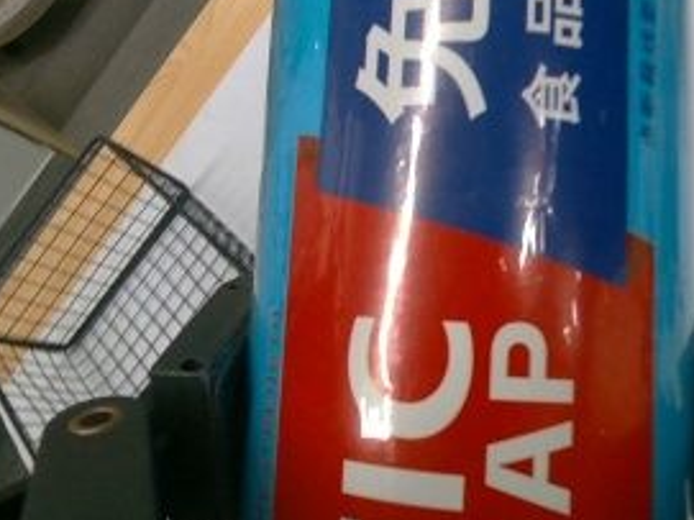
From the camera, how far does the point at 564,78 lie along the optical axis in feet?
0.20

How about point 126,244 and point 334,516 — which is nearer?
point 334,516

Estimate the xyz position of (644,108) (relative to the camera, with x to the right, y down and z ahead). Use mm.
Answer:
(36, -18, 64)

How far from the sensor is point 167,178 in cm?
38.5

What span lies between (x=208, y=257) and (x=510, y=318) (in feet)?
1.07

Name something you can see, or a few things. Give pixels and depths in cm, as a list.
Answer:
- tube [475, 285]: 6.1 cm

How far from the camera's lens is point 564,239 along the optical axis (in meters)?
0.06

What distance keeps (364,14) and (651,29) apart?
35mm

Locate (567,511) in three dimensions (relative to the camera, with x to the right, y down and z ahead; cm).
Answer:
(2.4, 2.8, 5.9)

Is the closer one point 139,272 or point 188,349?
point 188,349

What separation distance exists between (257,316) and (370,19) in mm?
40

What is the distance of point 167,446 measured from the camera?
74 millimetres

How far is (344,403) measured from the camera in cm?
6.4

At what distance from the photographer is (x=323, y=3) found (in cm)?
7.1

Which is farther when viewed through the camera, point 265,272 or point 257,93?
point 257,93

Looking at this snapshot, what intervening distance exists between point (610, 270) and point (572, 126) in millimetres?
17

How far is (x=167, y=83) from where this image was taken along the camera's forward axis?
463mm

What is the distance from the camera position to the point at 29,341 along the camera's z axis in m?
0.38
